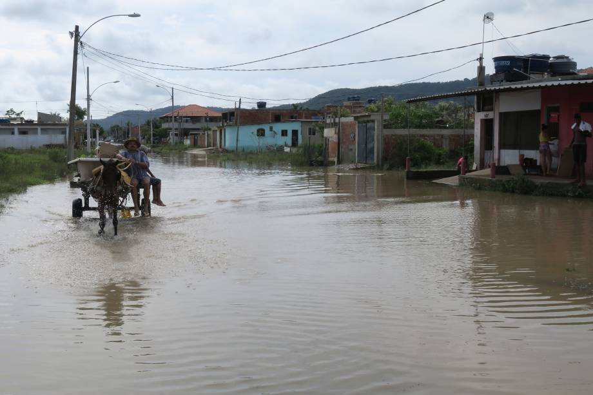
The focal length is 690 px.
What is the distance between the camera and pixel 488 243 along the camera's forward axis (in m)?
11.0

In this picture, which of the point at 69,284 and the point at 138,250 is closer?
the point at 69,284

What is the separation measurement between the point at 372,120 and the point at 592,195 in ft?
71.4

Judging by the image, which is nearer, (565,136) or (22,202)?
(22,202)

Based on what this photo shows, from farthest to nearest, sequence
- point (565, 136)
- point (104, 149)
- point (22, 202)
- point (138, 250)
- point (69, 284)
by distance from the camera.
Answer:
point (565, 136)
point (22, 202)
point (104, 149)
point (138, 250)
point (69, 284)

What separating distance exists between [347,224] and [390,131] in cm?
2514

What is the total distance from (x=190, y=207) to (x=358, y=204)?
4384mm

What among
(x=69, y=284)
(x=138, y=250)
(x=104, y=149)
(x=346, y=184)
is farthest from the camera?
(x=346, y=184)

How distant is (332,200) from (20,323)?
45.1 ft

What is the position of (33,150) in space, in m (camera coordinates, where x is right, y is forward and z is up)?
(-22.10, 58.03, 3.96)

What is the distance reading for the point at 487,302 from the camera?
22.9 ft

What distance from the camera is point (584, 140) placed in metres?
18.5

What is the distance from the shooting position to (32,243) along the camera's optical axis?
449 inches

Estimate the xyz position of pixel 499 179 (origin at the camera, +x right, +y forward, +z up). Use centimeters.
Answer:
(629, 2133, 56)

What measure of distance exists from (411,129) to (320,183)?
13184 mm

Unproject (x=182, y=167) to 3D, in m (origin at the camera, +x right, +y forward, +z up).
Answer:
(-7.16, 43.16, 1.86)

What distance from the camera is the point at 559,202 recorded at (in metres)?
17.5

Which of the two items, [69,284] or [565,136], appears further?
[565,136]

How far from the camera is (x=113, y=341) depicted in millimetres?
5715

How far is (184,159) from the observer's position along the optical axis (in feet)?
201

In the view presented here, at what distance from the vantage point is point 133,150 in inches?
557

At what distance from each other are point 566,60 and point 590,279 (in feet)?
63.9

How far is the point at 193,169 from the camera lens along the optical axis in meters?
40.3
